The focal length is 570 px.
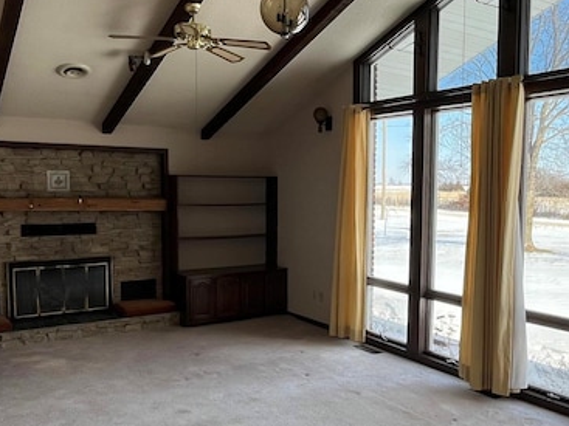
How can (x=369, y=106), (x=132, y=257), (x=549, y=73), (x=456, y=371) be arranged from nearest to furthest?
(x=549, y=73)
(x=456, y=371)
(x=369, y=106)
(x=132, y=257)

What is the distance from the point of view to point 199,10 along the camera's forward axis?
175 inches

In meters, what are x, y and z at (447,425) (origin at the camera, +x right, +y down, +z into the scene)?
(1.13, 1.48, 3.83)

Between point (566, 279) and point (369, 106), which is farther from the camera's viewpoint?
point (369, 106)

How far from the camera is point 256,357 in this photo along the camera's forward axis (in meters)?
5.58

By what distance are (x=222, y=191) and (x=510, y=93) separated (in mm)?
4400

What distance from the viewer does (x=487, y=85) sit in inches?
171

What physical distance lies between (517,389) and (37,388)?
12.5 feet

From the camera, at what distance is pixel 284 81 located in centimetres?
632

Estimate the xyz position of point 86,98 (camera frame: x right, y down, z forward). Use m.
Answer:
(-2.04, -1.19, 6.28)

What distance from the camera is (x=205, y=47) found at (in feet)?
13.9

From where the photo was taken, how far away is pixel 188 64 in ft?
18.9

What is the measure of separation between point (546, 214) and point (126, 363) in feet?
13.0

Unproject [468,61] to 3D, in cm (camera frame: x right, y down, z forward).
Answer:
(162, -133, 486)

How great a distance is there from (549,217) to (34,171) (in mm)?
5499

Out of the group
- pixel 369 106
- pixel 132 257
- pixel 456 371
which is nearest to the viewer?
pixel 456 371

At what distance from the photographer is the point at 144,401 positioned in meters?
4.48

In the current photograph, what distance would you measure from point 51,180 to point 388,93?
13.0 feet

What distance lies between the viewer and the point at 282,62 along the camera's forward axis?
5.66m

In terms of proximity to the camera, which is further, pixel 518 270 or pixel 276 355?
pixel 276 355

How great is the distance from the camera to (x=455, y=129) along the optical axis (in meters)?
5.06

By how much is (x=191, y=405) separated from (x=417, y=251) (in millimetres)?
2440

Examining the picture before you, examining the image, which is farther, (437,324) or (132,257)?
(132,257)
